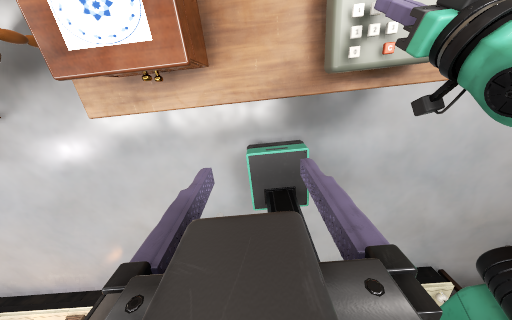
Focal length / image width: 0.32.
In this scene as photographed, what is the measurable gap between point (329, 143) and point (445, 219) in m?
1.358

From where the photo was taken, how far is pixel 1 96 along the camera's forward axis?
4.006 ft

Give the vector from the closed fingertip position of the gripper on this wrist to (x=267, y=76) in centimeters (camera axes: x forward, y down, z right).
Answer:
(22.9, -19.4, 2.5)

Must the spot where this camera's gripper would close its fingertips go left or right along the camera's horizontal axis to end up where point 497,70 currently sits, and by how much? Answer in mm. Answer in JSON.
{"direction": "right", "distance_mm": 200}

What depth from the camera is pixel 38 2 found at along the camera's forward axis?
232 mm

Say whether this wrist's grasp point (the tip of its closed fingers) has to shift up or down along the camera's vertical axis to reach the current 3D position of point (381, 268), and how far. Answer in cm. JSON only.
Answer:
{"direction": "down", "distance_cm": 2.2}

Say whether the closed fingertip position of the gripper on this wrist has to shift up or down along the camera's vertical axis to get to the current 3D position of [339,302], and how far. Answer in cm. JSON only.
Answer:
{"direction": "down", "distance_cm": 2.6}

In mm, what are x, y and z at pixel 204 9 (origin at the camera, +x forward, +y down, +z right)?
(352, -293, -100)

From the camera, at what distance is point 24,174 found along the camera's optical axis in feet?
4.740

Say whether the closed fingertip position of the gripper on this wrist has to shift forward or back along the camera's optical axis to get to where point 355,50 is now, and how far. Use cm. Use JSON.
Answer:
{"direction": "forward", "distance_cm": 15.0}

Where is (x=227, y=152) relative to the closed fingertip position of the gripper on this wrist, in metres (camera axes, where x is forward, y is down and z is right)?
(1.210, -0.068, -0.218)

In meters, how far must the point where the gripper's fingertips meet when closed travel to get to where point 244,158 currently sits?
1.232

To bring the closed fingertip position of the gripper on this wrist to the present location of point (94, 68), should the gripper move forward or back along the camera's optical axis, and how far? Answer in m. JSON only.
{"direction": "forward", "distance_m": 0.092}

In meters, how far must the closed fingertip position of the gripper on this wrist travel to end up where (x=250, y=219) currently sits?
0.121

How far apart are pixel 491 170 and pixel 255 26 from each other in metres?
2.196

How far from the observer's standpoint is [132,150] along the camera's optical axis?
1.370 m

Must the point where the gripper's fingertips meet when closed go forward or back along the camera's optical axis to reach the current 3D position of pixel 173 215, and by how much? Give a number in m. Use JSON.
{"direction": "back", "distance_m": 0.064}

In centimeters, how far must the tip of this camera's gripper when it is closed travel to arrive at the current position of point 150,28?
24.6

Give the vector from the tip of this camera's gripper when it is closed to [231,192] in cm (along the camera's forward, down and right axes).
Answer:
(134.5, 26.2, -20.6)

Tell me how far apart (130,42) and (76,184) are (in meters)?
1.826
